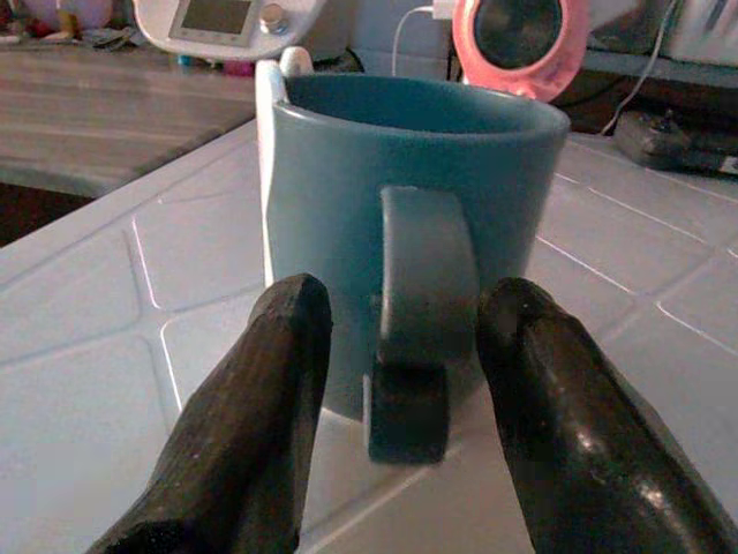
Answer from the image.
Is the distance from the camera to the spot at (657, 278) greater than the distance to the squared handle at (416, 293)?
yes
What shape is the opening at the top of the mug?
The mug's opening is round.
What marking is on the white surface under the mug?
A grid of grooved lines
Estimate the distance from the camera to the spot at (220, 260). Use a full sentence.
The z-distance from the camera to the spot at (220, 260) is 21.7 centimetres.
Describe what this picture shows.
Two dark gripper fingers are on either side of the handle of a teal mug, which sits on a white surface with other items in the background.
